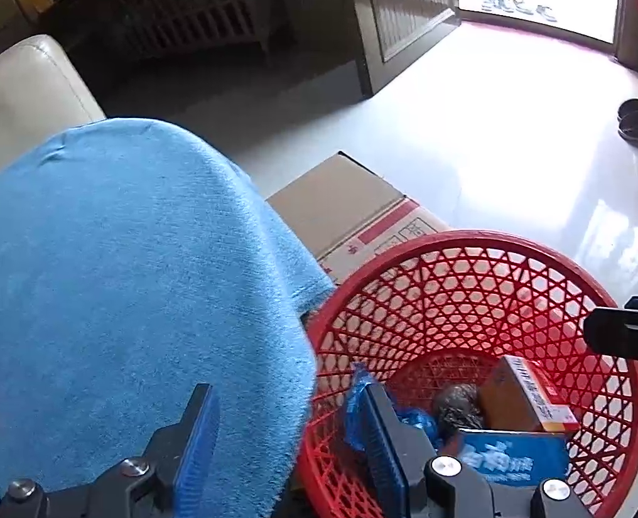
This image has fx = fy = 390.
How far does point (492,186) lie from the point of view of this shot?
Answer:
About 102.9 centimeters
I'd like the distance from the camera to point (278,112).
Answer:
About 147.9 centimeters
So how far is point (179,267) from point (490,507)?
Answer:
About 22.8 centimeters
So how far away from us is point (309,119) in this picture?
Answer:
About 139.7 centimeters
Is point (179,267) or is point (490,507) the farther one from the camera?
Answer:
Point (179,267)
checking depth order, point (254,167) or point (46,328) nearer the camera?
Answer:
Point (46,328)
